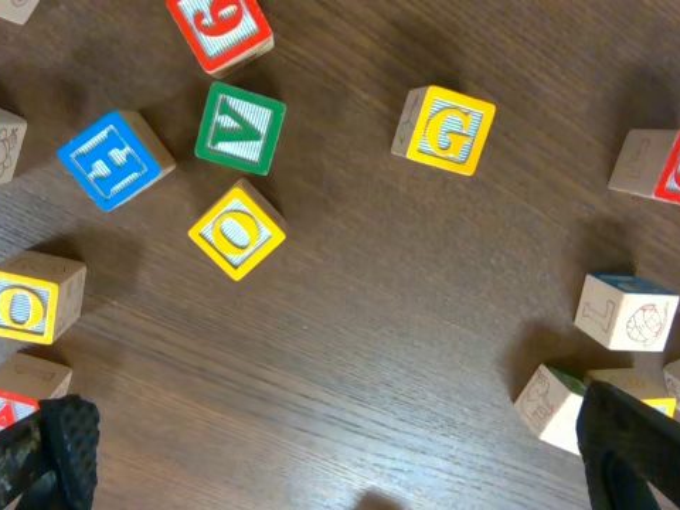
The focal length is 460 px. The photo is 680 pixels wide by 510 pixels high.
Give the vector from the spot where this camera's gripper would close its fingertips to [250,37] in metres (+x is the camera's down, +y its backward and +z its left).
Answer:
(-0.116, -0.077, 0.030)

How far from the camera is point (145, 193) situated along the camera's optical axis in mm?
213

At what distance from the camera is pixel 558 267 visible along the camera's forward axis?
0.815ft

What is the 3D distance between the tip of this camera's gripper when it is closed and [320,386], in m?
0.162

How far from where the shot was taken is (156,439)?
250 mm

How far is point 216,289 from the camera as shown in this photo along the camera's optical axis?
230 millimetres

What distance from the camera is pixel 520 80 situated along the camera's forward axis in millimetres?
219

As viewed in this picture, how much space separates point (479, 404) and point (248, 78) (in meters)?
0.214

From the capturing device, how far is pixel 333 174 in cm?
22.1

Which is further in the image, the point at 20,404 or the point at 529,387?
the point at 529,387

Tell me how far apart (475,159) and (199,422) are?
0.646 ft

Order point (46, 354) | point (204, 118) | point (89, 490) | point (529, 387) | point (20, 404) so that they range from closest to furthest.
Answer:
point (89, 490)
point (204, 118)
point (20, 404)
point (46, 354)
point (529, 387)

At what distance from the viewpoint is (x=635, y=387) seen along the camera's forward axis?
25.0cm

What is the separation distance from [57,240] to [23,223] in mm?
17

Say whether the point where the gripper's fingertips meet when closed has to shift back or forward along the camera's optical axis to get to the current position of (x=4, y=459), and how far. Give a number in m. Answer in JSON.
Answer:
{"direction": "back", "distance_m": 0.027}

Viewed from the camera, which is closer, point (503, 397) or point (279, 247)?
point (279, 247)

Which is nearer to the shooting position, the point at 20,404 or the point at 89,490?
the point at 89,490

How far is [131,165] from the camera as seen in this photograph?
179 millimetres

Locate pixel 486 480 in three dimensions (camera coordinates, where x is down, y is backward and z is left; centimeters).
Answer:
(13.9, -28.4, -9.0)

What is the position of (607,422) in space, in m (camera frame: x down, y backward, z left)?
(0.030, -0.083, -0.048)

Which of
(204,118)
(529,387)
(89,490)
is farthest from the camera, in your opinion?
(529,387)

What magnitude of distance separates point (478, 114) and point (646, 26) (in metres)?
0.104

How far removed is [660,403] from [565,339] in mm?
53

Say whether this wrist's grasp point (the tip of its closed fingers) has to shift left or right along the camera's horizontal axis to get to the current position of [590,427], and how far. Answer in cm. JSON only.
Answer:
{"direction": "right", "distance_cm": 5.2}

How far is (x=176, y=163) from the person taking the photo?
0.682 ft

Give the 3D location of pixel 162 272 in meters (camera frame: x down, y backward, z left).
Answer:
(0.009, -0.225, 0.088)

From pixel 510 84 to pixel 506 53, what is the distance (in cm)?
1.4
